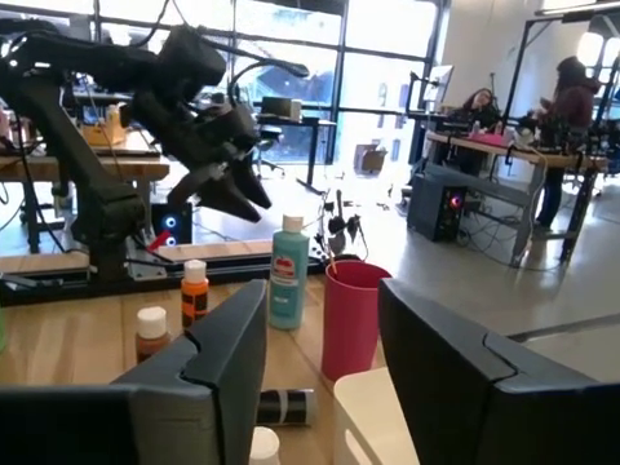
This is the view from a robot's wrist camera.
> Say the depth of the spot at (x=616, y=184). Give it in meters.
about 5.78m
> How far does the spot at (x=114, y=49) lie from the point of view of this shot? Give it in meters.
about 0.49m
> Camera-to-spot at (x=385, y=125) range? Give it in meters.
about 5.26m
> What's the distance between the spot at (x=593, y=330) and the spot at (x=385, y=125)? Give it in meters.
about 3.47m
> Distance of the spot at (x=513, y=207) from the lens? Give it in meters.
about 3.46m
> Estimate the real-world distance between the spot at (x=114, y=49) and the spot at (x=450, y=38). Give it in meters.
about 5.27m
